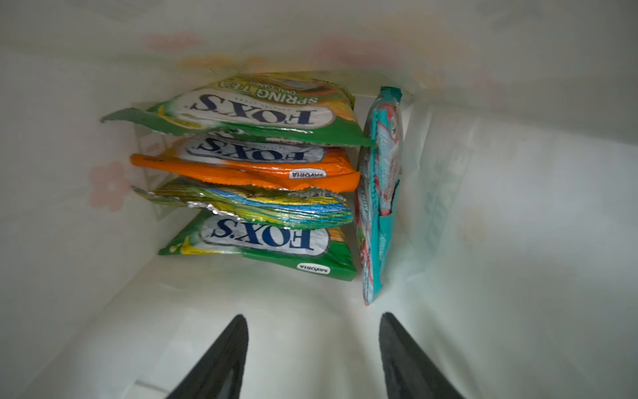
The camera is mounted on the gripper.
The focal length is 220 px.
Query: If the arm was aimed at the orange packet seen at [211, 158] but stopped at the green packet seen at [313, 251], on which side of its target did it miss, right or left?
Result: Right
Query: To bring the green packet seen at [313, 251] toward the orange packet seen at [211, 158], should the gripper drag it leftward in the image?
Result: Yes
